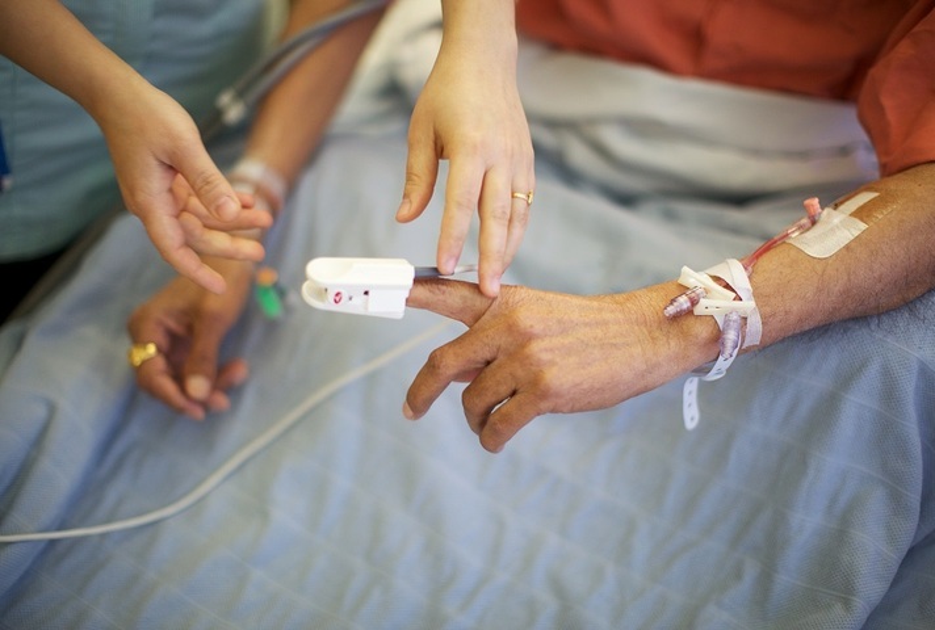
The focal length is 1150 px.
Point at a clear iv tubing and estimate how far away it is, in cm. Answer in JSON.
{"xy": [785, 234], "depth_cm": 67.6}
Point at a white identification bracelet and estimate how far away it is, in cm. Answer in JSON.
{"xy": [260, 180], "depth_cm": 83.6}
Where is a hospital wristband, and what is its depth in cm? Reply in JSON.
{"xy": [724, 318], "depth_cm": 63.1}
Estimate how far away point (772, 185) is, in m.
0.809
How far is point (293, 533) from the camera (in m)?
0.698
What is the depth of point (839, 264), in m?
0.651
